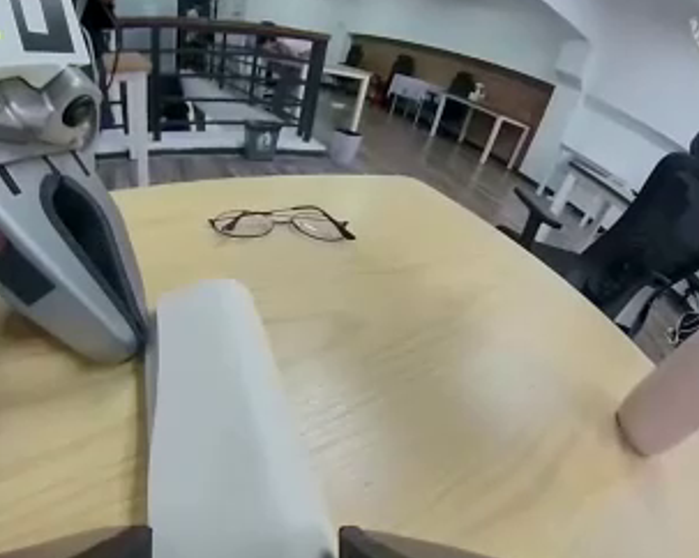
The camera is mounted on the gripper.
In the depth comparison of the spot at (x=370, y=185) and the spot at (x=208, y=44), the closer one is the spot at (x=370, y=185).
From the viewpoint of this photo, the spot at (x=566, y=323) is 35.2 centimeters away.
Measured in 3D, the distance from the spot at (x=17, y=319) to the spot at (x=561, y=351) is 42.3 centimeters.
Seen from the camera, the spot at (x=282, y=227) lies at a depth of 33.3 centimeters.
